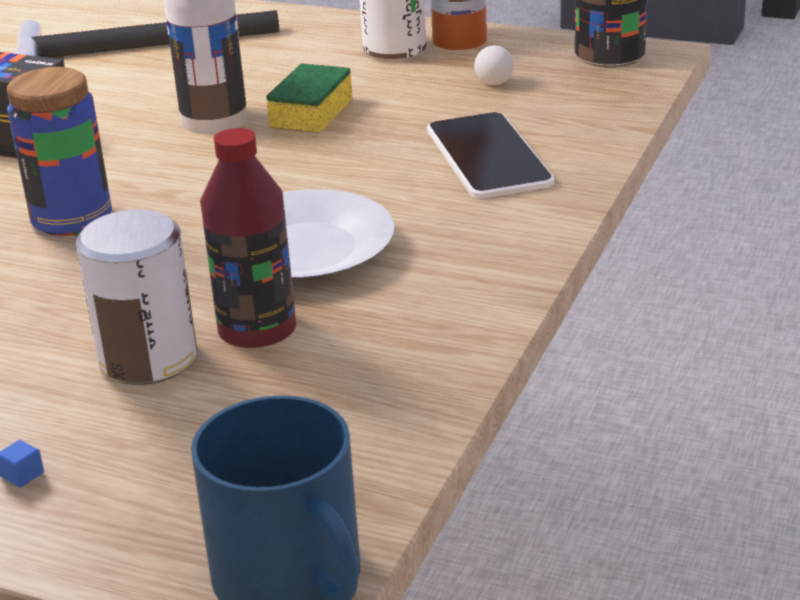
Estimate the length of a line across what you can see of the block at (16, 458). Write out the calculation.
Physical size ≈ 2.7 cm
Edge pixels: (9, 446), (30, 480)
Size in the image = sqrt((30 - 9)^2 + (480 - 446)^2) = 40 px
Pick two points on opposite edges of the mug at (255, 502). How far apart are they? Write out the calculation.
Physical size ≈ 8.9 cm
Edge pixels: (200, 507), (354, 494)
Size in the image = sqrt((354 - 200)^2 + (507 - 494)^2) = 155 px
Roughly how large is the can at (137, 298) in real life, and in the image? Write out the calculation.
Physical size ≈ 12.6 cm
Edge pixels: (123, 211), (152, 383)
Size in the image = sqrt((152 - 123)^2 + (383 - 211)^2) = 174 px
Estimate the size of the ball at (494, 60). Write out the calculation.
Physical size ≈ 3.8 cm
Edge pixels: (494, 46), (494, 84)
Size in the image = 84 - 46 = 38 px
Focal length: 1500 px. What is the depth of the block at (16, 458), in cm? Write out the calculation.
Distance from the camera = focal length * physical size / size in the image = 1500 * 2.7 / 40 = 101.3 cm
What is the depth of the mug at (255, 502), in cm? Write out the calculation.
Distance from the camera = focal length * physical size / size in the image = 1500 * 8.9 / 155 = 86.1 cm
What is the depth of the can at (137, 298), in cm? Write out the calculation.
Distance from the camera = focal length * physical size / size in the image = 1500 * 12.6 / 174 = 108.6 cm
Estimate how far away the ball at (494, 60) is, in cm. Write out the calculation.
Distance from the camera = focal length * physical size / size in the image = 1500 * 3.8 / 38 = 150.0 cm
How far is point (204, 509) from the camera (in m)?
0.861
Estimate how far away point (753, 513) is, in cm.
220.0
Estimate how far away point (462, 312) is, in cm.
116.0
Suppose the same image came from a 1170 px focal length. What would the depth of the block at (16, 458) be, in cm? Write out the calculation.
Distance from the camera = focal length * physical size / size in the image = 1170 * 2.7 / 40 = 79.0 cm
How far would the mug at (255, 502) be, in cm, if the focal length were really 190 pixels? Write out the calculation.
Distance from the camera = focal length * physical size / size in the image = 190 * 8.9 / 155 = 10.9 cm
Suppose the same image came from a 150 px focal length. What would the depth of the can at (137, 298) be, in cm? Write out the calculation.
Distance from the camera = focal length * physical size / size in the image = 150 * 12.6 / 174 = 10.9 cm
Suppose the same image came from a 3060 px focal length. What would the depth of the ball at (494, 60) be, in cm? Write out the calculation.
Distance from the camera = focal length * physical size / size in the image = 3060 * 3.8 / 38 = 306.0 cm
